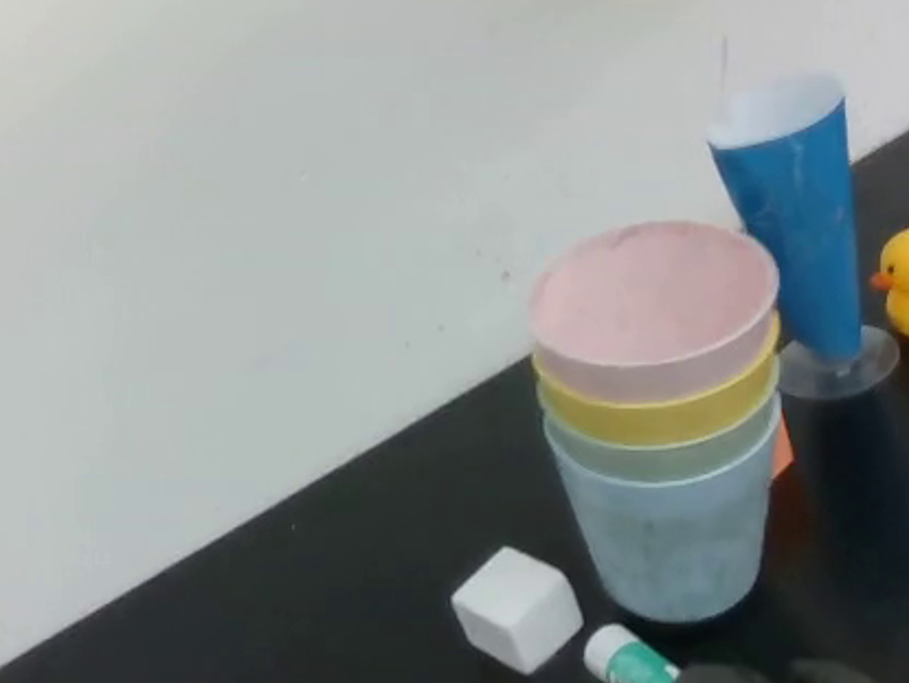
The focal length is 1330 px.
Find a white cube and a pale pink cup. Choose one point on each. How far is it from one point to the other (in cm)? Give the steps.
White cube: pixel (514, 607), depth: about 51.9 cm
Pale pink cup: pixel (653, 310), depth: about 44.4 cm
Offset in the image plane: about 11.3 cm
Depth offset = 51.9 - 44.4 = 7.5 cm
Distance = sqrt(offset in the image plane^2 + depth offset^2) = sqrt(11.3^2 + 7.5^2) = 13.6 cm
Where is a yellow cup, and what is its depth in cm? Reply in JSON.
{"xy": [705, 413], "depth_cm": 43.2}
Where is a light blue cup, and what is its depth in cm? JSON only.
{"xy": [677, 545], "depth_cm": 48.5}
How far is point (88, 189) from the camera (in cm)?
59.9
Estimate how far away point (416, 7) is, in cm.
62.2
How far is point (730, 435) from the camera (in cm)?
44.3
